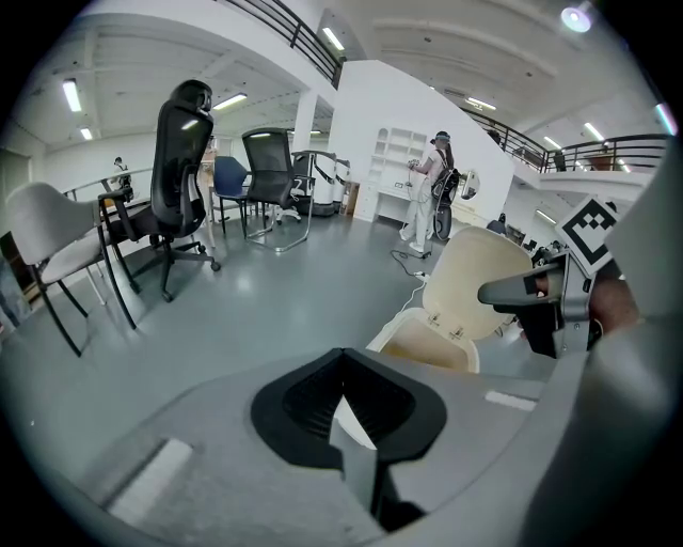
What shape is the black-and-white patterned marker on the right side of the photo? The marker is square, tilted so that it looks like a diamond.
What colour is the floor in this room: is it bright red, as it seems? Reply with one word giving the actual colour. Grey
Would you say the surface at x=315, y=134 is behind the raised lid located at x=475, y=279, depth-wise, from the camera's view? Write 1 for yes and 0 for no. 1
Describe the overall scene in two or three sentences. This is a wide fisheye view of a bright indoor space with white walls, a smooth floor and railings along an upper level. Several chairs stand on the left, and a person in light clothing stands in the background near a white desk with shelves. In the foreground are parts of a gripper device, with an open cream-coloured bin beyond it.
